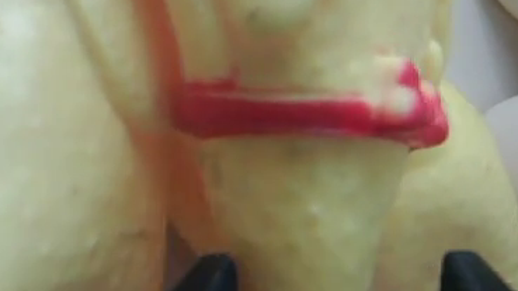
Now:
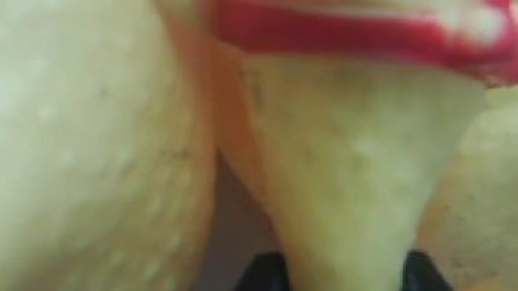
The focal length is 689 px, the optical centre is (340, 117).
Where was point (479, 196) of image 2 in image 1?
[396, 247]
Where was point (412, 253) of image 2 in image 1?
on the gripper
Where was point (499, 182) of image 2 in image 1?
[412, 234]
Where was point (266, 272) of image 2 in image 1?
on the gripper
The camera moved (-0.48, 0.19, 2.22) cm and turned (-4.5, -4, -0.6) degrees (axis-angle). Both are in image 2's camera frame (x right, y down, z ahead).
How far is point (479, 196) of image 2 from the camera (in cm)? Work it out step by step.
Match in image 1: (396, 247)
Lens distortion: small
Corrected for the turn = (396, 247) rotated by (4.5, 4, 0.6) degrees = (443, 193)
Shift in x = 443 - 479 = -36 px
Pixels from centre = 443 - 340 = 103 px
Depth = (focal length * move right - pixels from centre * move ahead) / shift = (689 * (-0.48) - 103 * 2.22) / (-36) = (-330.72 - 228.66) / (-36) = -559.38 / (-36) = 15.5 cm
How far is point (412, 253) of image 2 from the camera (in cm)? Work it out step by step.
Match in image 1: it moves with the camera, so can't triangulate
Depth ~ 11.3 cm
